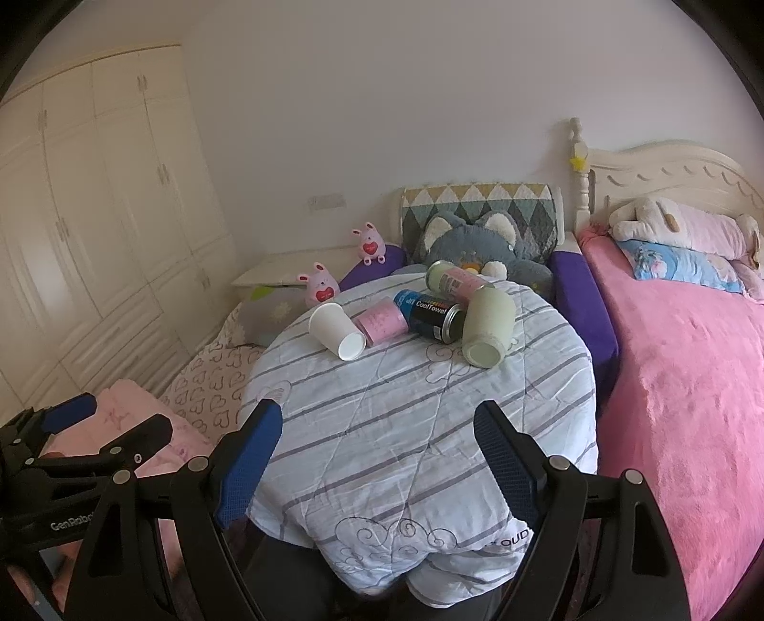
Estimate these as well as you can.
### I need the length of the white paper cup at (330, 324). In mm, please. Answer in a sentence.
It's 108 millimetres long.

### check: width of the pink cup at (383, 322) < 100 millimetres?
yes

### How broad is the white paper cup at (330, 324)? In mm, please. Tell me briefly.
Something like 60 millimetres.

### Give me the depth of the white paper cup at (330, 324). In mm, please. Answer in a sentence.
The white paper cup at (330, 324) sits about 476 millimetres away.

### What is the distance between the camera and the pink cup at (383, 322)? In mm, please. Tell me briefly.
Looks like 471 millimetres.

